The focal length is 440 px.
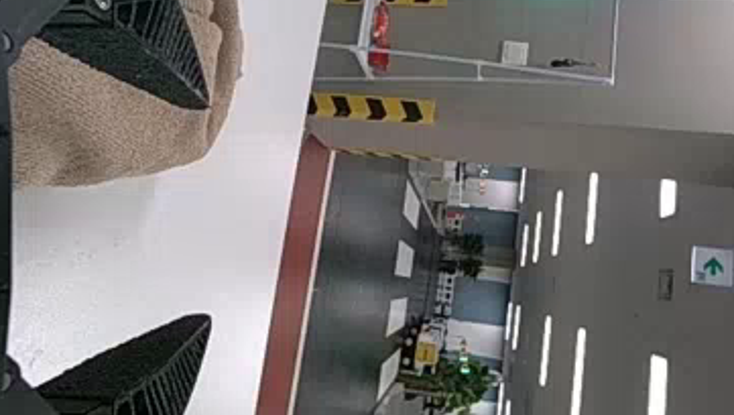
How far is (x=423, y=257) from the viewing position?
1001.7cm

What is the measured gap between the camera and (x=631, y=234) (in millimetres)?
4608

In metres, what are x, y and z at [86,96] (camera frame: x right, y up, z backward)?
(-0.129, 0.051, -0.206)

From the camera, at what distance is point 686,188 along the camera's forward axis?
135.95 inches

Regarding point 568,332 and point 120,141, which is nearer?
point 120,141

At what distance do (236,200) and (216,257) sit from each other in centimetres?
6.6

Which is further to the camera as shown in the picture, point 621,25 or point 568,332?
point 568,332

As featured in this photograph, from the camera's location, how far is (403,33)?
2348mm

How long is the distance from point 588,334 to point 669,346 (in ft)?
7.71

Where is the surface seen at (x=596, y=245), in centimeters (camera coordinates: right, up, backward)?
(311.7, -51.1, -586.5)

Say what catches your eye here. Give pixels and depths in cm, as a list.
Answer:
- towel (106, 131): 22.0 cm

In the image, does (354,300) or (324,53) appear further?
(354,300)

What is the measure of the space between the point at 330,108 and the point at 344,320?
2372mm

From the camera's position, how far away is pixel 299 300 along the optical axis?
9.735 ft

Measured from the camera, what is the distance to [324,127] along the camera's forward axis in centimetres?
263.8

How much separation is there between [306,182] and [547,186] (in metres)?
8.42

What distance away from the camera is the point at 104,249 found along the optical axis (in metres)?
0.32

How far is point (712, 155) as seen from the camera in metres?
2.15
